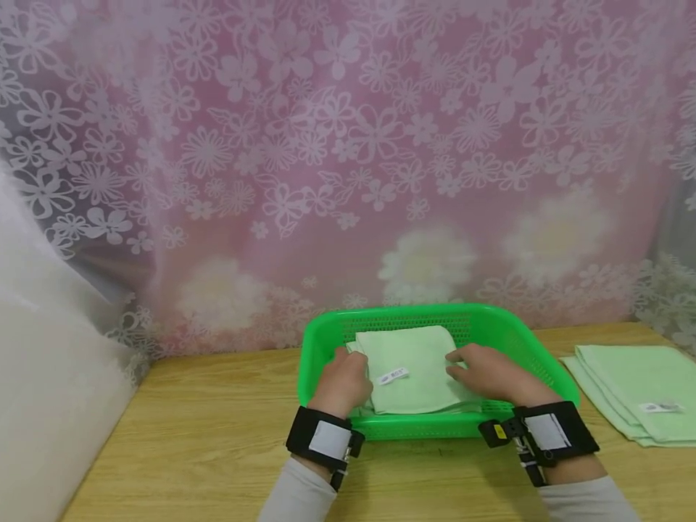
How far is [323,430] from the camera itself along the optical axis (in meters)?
0.368

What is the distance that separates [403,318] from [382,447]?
0.814ft

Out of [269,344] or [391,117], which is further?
[269,344]

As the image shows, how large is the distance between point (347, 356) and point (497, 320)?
308 millimetres

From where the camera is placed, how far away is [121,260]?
53.1 cm

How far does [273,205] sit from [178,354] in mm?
430

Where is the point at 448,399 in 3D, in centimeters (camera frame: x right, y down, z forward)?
(14.2, 21.9, 51.2)

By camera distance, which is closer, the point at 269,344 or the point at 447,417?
the point at 447,417

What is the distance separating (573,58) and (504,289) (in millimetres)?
405

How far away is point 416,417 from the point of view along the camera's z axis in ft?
1.600

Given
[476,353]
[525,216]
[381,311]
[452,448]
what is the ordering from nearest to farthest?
[476,353], [452,448], [525,216], [381,311]

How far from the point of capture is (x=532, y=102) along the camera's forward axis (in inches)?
19.93

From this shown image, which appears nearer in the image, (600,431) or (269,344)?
(600,431)

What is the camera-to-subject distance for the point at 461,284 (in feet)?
2.205

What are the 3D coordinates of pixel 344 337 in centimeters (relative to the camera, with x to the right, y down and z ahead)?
(-0.9, 16.5, 68.0)

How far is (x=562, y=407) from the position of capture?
376mm

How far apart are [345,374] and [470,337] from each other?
343mm

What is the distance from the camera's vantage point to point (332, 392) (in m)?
0.408

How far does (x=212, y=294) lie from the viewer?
63.0 centimetres

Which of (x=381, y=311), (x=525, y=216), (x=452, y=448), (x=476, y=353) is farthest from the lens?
(x=381, y=311)

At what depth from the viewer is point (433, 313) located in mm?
676

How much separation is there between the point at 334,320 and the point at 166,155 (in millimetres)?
418

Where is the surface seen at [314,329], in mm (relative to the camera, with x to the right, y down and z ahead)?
(-61, 136, 624)
